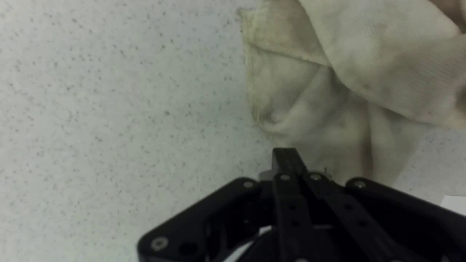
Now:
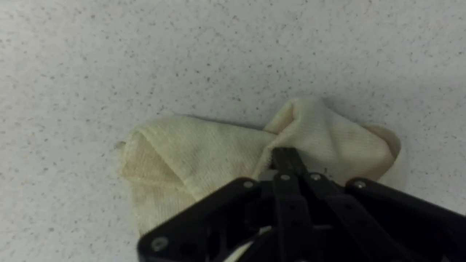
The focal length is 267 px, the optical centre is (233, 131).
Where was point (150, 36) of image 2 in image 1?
out of view
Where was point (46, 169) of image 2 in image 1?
[164, 45]
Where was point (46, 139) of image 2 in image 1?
[165, 11]
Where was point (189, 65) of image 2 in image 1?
out of view
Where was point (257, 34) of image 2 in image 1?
out of view
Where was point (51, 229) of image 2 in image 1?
[168, 112]
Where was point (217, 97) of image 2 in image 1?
out of view
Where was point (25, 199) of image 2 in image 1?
[145, 78]
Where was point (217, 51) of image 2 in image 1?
out of view
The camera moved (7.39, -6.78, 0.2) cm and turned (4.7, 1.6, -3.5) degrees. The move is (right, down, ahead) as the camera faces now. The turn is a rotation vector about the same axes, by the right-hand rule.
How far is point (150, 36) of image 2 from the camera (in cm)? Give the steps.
Match in image 1: out of view, so can't triangulate
Estimated depth ≈ 15.9 cm
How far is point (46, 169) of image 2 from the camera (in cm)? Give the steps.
Match in image 1: (164, 45)
Lens distortion: small
Without the rotation = (164, 45) rotated by (-4.7, -1.6, 3.5) degrees = (162, 64)
Parallax in x = 162 − 46 = 116 px
Pixels from centre = 162 − 233 = -71 px
Depth = (focal length × move right − pixels from centre × move ahead) / parallax = (267 × 7.39 − (-71) × 0.2) / 116 = (1973.13 − (-14.2)) / 116 = 1987.33 / 116 = 17.1 cm
